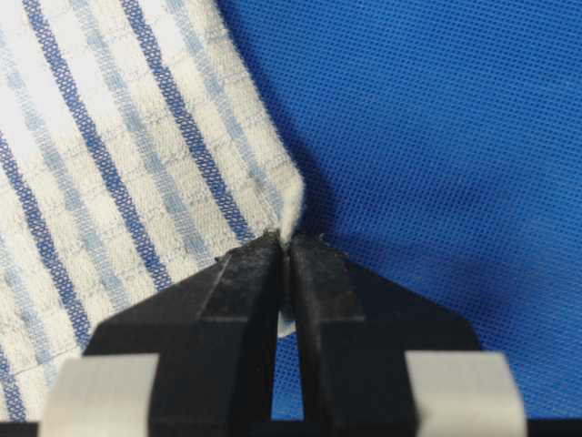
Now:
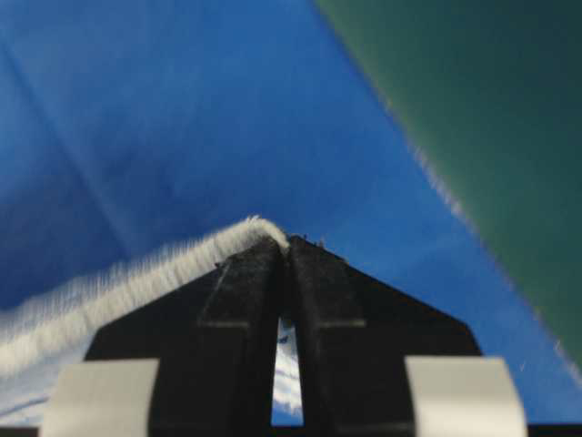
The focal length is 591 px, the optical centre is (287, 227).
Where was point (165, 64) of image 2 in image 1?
out of view
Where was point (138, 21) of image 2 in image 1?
out of view
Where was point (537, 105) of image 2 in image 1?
out of view
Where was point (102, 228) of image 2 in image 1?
out of view
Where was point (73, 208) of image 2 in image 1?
out of view
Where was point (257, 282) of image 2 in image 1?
on the gripper
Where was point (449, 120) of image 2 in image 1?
out of view
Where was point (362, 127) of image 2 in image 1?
out of view
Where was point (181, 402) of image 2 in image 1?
on the gripper
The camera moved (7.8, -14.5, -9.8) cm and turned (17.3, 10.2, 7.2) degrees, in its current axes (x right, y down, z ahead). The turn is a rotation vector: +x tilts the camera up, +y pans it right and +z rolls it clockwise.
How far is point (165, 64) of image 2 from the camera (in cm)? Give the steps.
Same point in image 1: out of view, so can't triangulate
Depth by eye ~ 35.1 cm
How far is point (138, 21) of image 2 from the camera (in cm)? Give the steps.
Same point in image 1: out of view, so can't triangulate
Depth by eye ~ 35.9 cm
